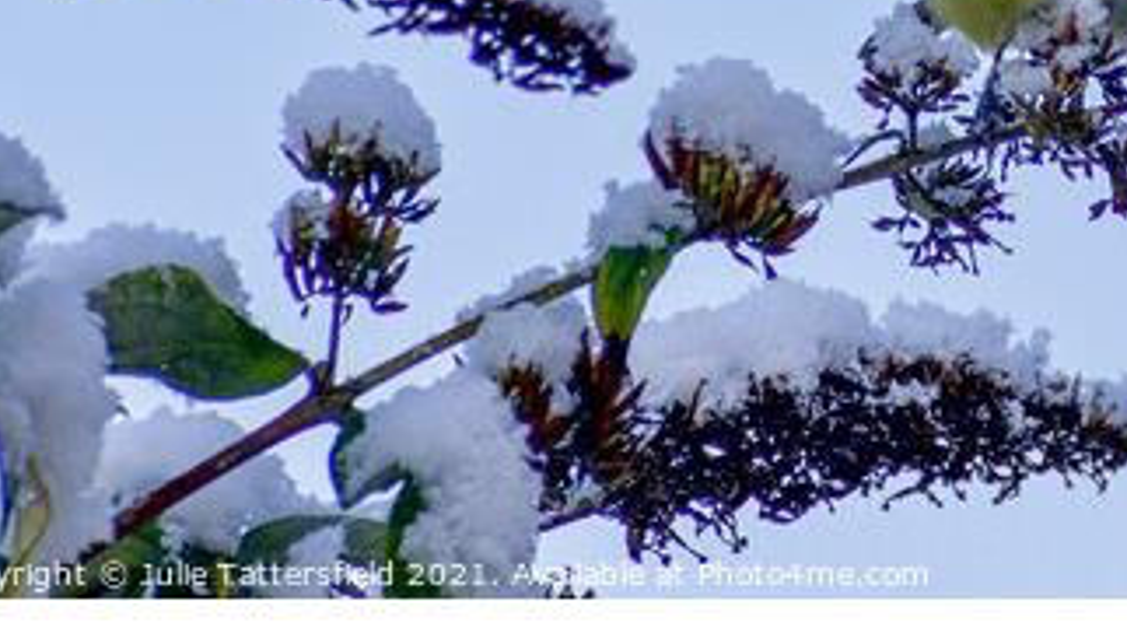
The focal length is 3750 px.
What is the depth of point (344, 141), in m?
0.82
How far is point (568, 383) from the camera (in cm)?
82.9
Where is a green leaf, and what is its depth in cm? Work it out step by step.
Location: (190, 338)
Endpoints: (92, 295), (288, 380)
Size in pixels = sqrt((288 - 92)^2 + (380 - 295)^2) = 214 px
Physical size ≈ 4.6 cm
Depth = focal length * physical size / size in pixels = 3750 * 4.6 / 214 = 80.6 cm
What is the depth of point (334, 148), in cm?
81.7
